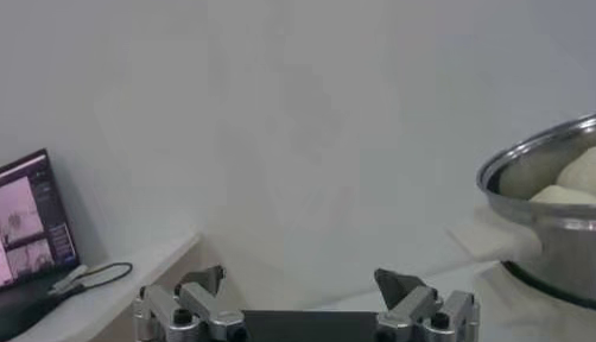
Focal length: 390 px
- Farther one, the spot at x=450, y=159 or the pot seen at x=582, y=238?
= spot at x=450, y=159
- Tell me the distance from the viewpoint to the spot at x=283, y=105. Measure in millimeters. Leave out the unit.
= 688
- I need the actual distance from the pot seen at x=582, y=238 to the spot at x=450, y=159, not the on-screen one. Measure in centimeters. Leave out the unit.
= 42.3
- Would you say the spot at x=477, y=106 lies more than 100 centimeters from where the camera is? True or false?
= False.
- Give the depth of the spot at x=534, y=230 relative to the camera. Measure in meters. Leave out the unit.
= 0.279
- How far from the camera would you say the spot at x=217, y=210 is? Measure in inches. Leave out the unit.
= 28.9
